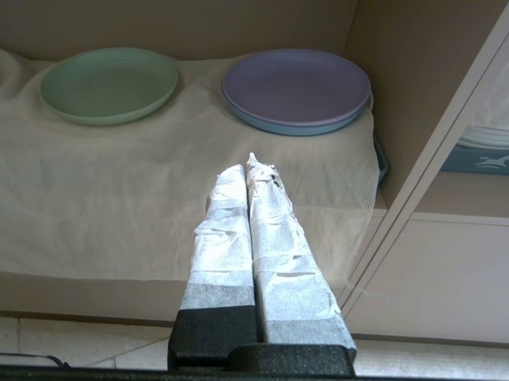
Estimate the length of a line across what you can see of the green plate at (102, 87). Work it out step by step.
True size ≈ 19.1 cm
Opposite edges: (41, 94), (177, 79)
Apparent size = √((177 - 41)² + (94 - 79)²) = 137 px
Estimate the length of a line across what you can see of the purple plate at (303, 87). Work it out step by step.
True size ≈ 19.2 cm
Opposite edges: (222, 87), (370, 87)
Apparent size = 370 - 222 = 148 px
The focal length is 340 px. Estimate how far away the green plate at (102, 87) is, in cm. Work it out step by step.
Distance = focal length · true size / apparent size = 340 · 19.1 / 137 = 47.4 cm
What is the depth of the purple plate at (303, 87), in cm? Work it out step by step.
Distance = focal length · true size / apparent size = 340 · 19.2 / 148 = 44.1 cm
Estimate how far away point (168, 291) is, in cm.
58.5
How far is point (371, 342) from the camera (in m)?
0.704
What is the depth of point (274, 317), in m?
0.070
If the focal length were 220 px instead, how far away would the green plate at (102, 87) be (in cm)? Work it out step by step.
Distance = focal length · true size / apparent size = 220 · 19.1 / 137 = 30.7 cm
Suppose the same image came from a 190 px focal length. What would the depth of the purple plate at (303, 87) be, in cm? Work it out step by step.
Distance = focal length · true size / apparent size = 190 · 19.2 / 148 = 24.6 cm
